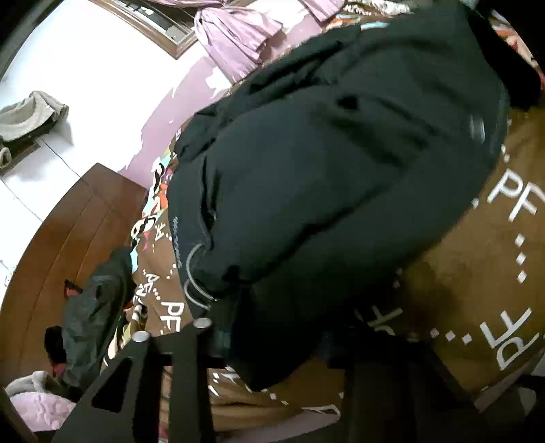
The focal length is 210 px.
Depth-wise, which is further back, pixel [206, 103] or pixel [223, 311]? pixel [206, 103]
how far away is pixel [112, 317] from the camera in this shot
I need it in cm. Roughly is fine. 33 centimetres
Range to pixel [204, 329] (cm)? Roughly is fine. 7 centimetres
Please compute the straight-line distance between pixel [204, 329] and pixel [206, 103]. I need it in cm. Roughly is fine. 137 centimetres
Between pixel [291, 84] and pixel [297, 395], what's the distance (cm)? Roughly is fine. 33 centimetres
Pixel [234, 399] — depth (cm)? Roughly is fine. 10 centimetres
